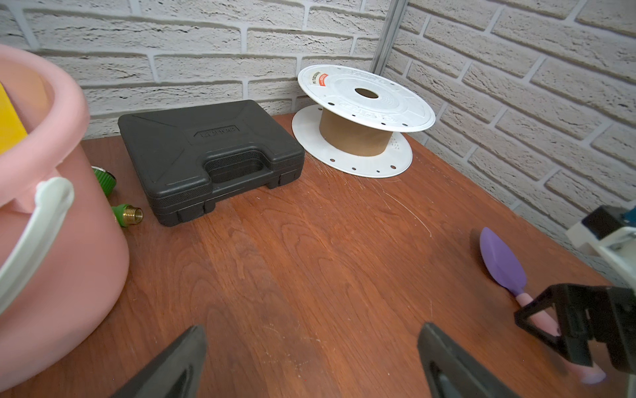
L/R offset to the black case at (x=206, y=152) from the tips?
Measured left/right from the fingertips, the black case sits 15.1 centimeters left.
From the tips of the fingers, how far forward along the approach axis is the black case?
The forward distance from the fingertips along the tool axis to the black case is 25.0 centimeters.
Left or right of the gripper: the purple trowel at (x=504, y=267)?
To bring the tool in line with the purple trowel at (x=504, y=267), nudge it right.
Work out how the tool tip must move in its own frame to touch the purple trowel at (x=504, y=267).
Using the gripper's own axes, the move from the fingertips to the purple trowel at (x=504, y=267) is 31.2 centimeters right, 16.0 centimeters down and 21.7 centimeters forward.
